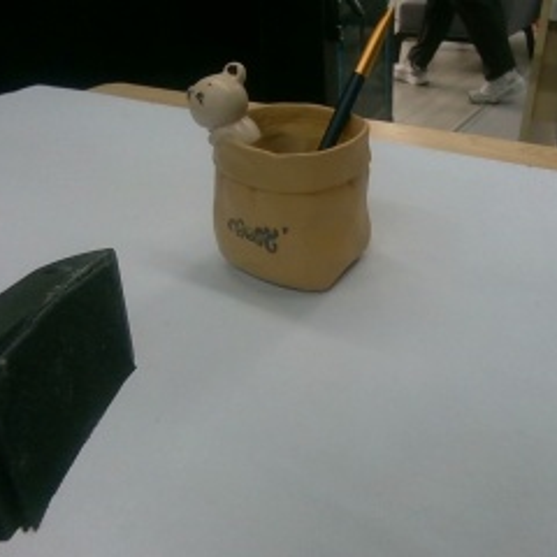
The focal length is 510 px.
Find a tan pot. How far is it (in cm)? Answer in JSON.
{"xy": [291, 189], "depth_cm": 22.9}
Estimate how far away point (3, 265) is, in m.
0.297
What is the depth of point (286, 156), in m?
0.221
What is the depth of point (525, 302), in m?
0.252
